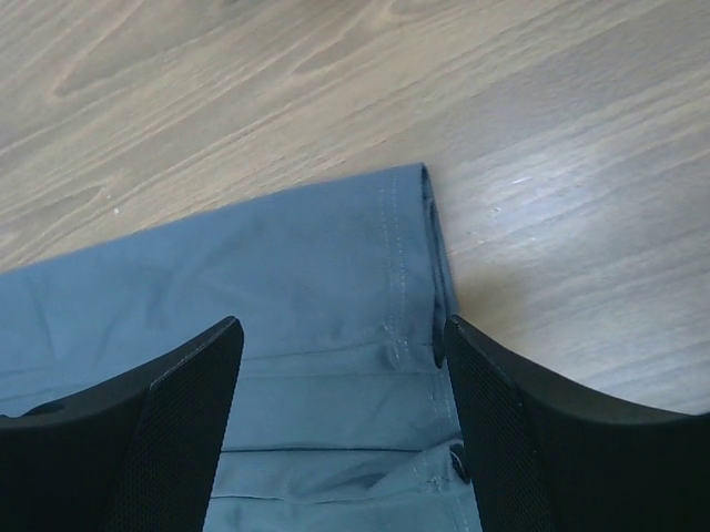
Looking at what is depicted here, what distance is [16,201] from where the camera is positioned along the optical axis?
0.293 m

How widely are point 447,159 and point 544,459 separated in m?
0.164

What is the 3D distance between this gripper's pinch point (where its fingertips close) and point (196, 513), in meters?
0.068

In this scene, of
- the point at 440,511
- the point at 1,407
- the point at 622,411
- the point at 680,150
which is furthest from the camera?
the point at 1,407

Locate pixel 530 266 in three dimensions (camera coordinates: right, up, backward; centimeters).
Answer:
(8.0, 0.1, -20.0)

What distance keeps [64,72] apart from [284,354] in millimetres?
234

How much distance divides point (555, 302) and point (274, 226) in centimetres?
14.6

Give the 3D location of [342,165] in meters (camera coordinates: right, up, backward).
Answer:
(-0.008, 0.053, -0.226)

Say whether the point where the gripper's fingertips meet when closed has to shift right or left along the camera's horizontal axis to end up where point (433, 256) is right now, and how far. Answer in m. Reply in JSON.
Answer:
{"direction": "right", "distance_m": 0.043}

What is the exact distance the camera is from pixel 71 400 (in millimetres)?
81

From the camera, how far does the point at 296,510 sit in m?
0.236

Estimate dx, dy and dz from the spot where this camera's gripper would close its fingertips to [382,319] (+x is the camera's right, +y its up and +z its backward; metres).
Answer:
(0.018, -0.006, -0.071)

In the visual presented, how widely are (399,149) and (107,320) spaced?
208mm

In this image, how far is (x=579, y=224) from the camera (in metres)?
0.194

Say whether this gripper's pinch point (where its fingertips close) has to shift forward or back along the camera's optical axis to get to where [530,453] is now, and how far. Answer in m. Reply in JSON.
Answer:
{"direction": "back", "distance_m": 0.072}

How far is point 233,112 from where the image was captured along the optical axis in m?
0.244

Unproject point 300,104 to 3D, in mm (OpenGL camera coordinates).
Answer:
(-31, 88, -232)

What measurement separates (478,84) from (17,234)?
309mm

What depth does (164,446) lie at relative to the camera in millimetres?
92

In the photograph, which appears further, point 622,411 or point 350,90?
point 350,90

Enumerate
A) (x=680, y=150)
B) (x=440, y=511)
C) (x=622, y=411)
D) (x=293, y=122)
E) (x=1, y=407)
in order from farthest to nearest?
(x=1, y=407) > (x=293, y=122) > (x=440, y=511) > (x=680, y=150) > (x=622, y=411)

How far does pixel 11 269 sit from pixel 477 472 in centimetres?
32.9

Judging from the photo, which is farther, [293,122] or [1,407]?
[1,407]

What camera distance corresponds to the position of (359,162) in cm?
22.3

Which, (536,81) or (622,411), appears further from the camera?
(536,81)

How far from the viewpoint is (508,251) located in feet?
0.666

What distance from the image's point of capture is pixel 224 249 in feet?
0.807
